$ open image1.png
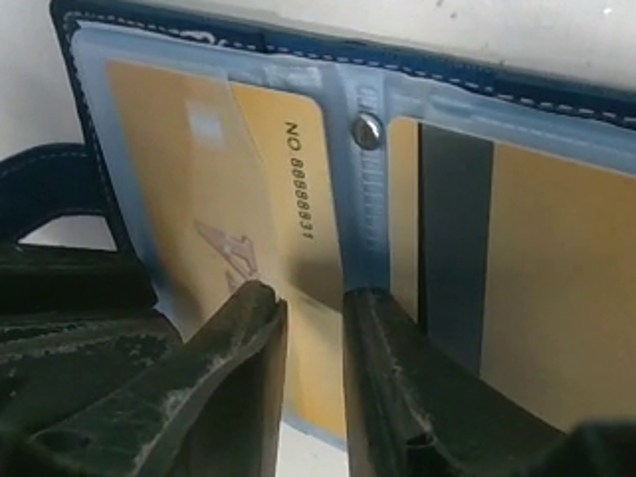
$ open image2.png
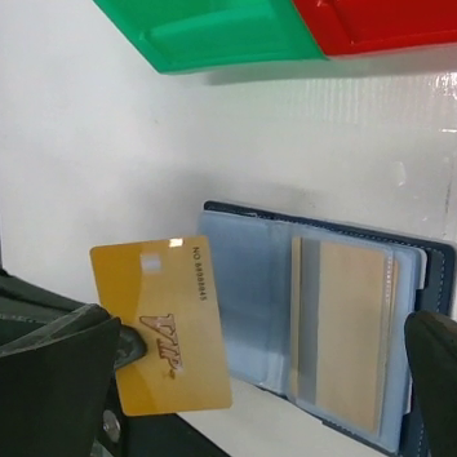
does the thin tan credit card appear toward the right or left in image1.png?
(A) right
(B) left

A

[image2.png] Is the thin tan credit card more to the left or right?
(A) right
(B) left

B

